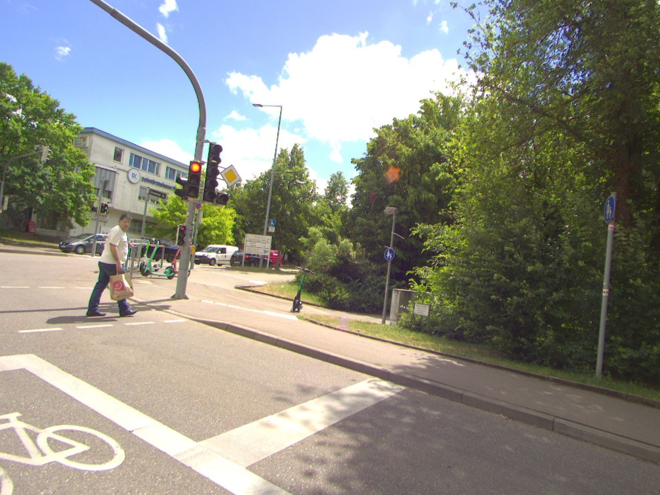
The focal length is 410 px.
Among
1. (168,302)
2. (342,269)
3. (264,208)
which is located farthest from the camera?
(264,208)

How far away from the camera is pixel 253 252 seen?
2514 centimetres

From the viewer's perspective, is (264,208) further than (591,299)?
Yes

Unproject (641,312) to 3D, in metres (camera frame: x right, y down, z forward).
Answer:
(5.39, 1.07, 6.72)

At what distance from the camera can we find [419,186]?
22667 millimetres

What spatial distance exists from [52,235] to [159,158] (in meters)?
12.6

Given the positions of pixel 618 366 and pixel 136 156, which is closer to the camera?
pixel 618 366

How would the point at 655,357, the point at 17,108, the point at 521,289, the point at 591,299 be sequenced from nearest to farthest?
the point at 655,357, the point at 591,299, the point at 521,289, the point at 17,108

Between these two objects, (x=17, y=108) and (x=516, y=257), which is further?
(x=17, y=108)

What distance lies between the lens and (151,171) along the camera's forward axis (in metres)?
47.0

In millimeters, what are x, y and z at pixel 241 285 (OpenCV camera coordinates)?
(-3724, 1547, 17475)

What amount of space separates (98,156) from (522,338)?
42.1 m

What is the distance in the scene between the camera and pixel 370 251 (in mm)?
23840

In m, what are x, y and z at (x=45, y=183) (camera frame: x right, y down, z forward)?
(-20.72, -4.45, 31.11)

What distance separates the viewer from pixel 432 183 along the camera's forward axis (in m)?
22.6

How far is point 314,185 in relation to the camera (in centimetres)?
2714

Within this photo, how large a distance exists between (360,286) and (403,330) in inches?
360

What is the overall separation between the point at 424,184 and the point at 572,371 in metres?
16.5

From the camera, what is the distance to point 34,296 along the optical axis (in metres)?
8.25

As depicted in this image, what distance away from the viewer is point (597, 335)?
7213 millimetres

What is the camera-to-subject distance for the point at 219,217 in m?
45.7

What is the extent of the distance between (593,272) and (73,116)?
124 ft

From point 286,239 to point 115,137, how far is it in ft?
82.4
